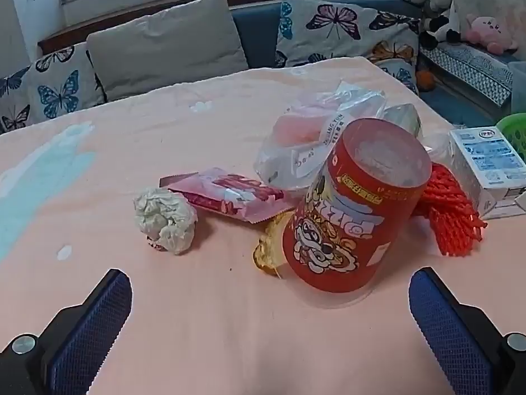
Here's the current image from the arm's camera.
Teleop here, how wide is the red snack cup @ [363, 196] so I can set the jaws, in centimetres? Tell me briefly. 5.8 cm or so.
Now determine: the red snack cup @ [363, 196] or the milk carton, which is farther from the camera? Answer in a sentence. The milk carton is further.
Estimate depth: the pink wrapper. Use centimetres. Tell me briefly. Maybe 30.7 cm.
